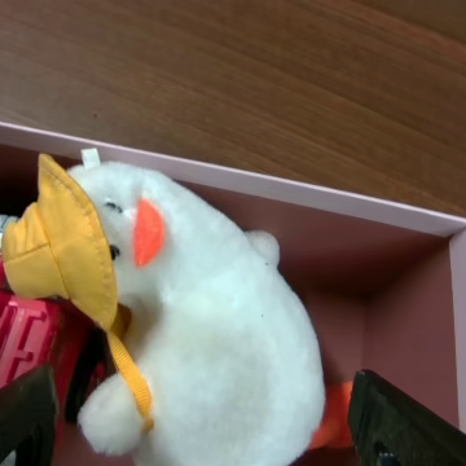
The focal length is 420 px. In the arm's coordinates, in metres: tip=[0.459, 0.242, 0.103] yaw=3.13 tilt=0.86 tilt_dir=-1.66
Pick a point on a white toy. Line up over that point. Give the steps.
White toy: at (221, 343)
Where the gripper would land: (201, 394)
Offset right in the image: about 0.006 m
Offset up in the image: about 0.014 m
Image right, in the arm's axes = (cos(yaw), sin(yaw)) = (cos(3.13), sin(3.13)) = (-1.000, 0.012)
Image up, in the arm's axes = (-sin(yaw), cos(yaw)) = (-0.012, -1.000)
Move = offset right * image right + offset up * image up = 0.006 * (-1.000, 0.012) + 0.014 * (-0.012, -1.000) = (-0.006, -0.014) m
Goal = tip + move = (0.459, 0.242) + (-0.006, -0.014) = (0.453, 0.228) m
Distance to move = sqrt((-0.006)^2 + (-0.014)^2) = 0.015 m
Lined up to begin with (within 0.02 m)? 0.015 < 0.02, so yes
